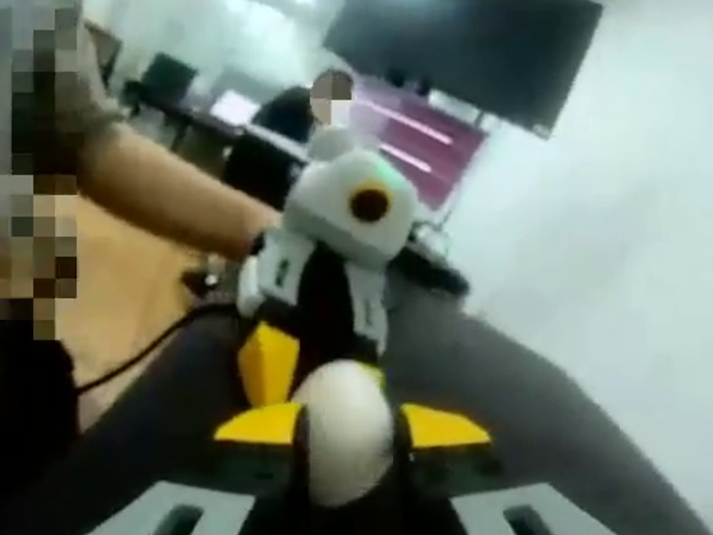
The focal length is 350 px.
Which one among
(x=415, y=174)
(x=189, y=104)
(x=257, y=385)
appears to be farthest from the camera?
(x=189, y=104)

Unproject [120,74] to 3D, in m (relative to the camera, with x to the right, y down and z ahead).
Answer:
(-1.858, -1.486, 2.007)

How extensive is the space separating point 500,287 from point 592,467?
91.9 cm

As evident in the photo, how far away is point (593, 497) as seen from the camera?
20.5cm

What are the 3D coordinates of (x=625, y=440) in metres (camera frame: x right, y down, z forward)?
(0.451, 0.301, 0.413)

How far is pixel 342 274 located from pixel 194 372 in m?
0.110

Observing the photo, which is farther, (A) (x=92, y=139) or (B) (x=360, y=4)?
(B) (x=360, y=4)

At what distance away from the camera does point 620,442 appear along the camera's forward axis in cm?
38.9

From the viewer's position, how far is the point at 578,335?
2.353ft

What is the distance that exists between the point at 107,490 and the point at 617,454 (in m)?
0.537

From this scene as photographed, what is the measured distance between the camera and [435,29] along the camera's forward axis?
64.6 centimetres

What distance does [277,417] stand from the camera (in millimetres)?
98

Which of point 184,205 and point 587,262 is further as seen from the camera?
point 587,262

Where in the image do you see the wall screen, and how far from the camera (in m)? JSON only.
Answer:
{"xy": [467, 40], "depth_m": 0.612}

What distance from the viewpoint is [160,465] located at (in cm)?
9.5

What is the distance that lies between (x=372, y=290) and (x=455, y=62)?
63.1cm

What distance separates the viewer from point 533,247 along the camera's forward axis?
41.31 inches

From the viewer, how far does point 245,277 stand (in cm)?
18.1
